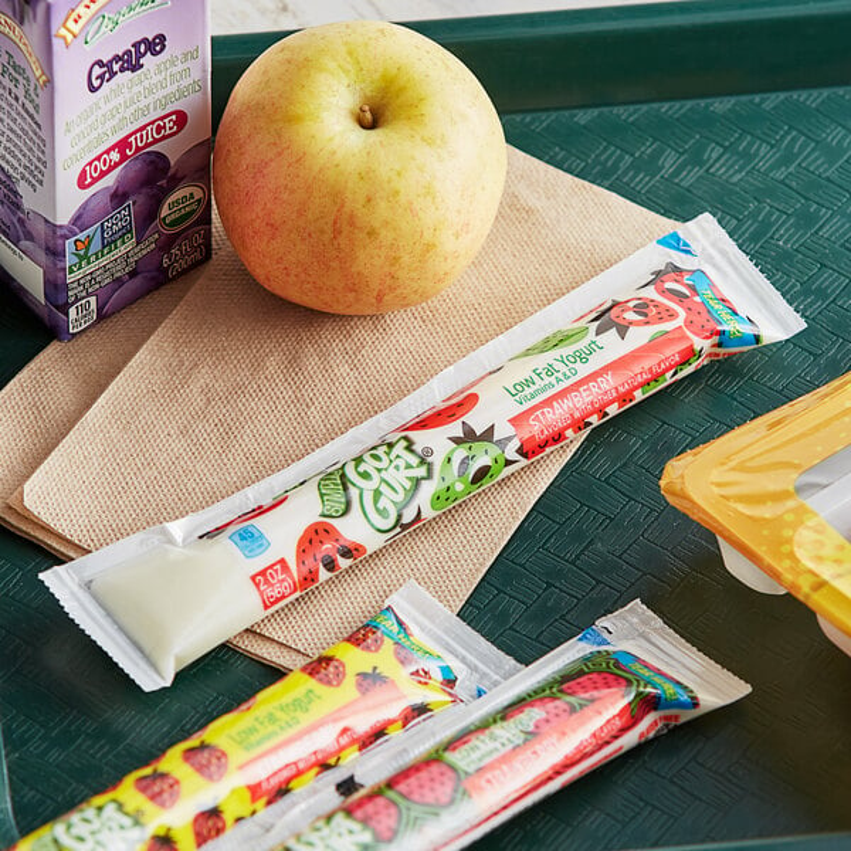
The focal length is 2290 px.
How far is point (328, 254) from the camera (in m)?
0.586
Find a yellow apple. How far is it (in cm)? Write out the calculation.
Location: (358, 166)
Edge pixels: (290, 299), (426, 39)
Span in pixels = √((426 - 290)² + (299 - 39)²) = 293 px
Actual span ≈ 7.5 cm
Distance = focal length · actual span / span in pixels = 2290 · 7.5 / 293 = 58.6 cm
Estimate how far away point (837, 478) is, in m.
0.555
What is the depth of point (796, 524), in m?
0.542
